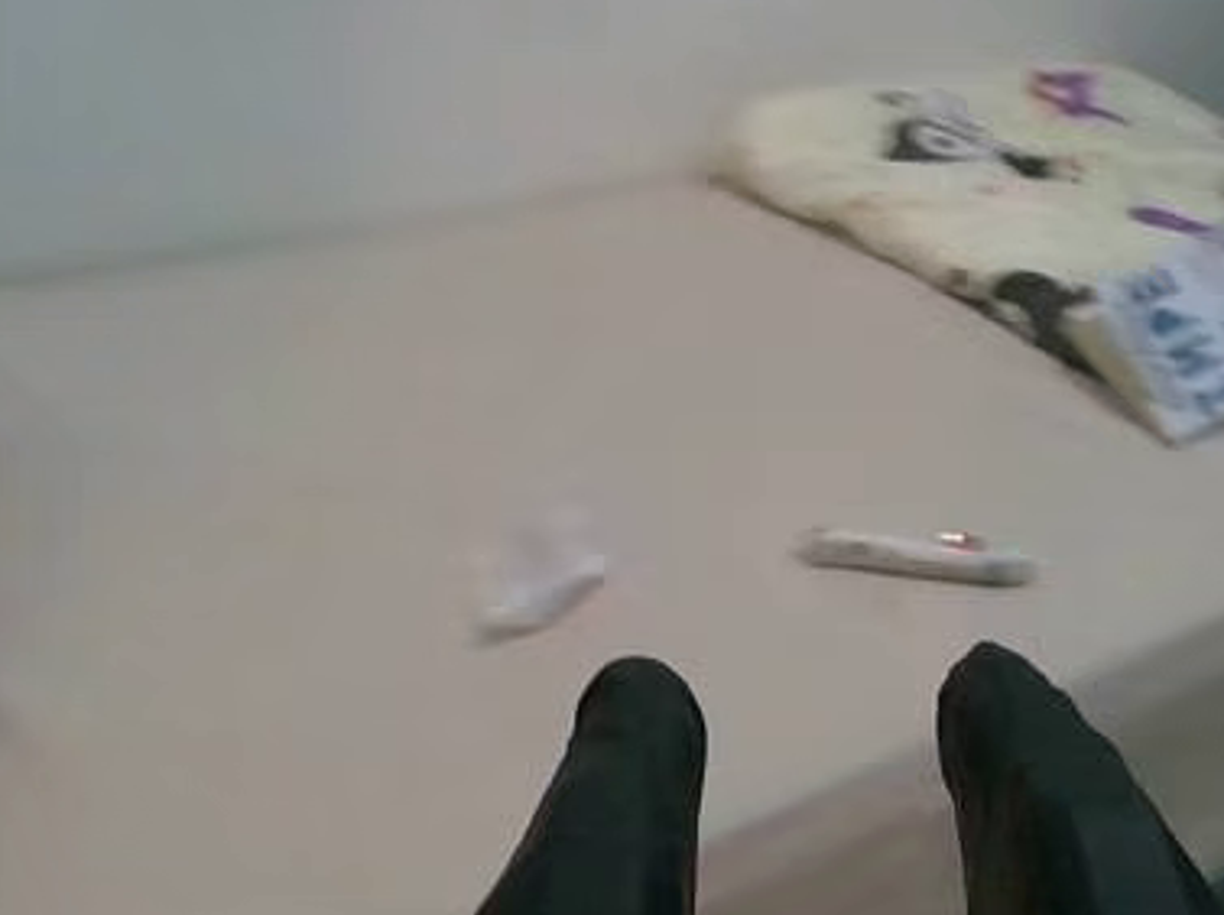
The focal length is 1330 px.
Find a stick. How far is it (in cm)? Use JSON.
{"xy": [920, 556], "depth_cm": 88.4}
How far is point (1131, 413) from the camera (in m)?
1.07
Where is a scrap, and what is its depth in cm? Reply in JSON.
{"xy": [540, 575], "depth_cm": 85.7}
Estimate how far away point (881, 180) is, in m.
1.35
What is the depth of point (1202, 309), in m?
1.07
